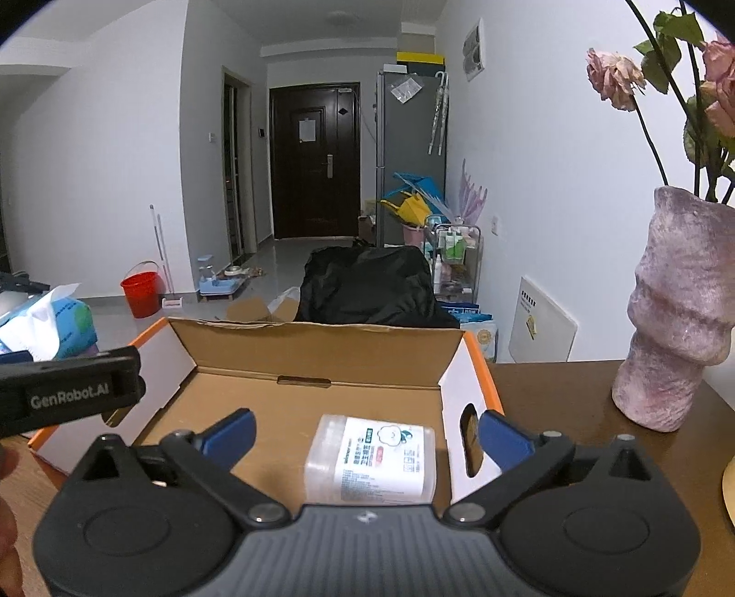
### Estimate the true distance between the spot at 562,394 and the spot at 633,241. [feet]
It comes to 1.8 feet.

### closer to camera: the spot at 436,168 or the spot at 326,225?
The spot at 436,168 is closer.

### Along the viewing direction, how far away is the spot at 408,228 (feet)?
It's about 8.0 feet away.

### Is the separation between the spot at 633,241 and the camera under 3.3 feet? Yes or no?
yes

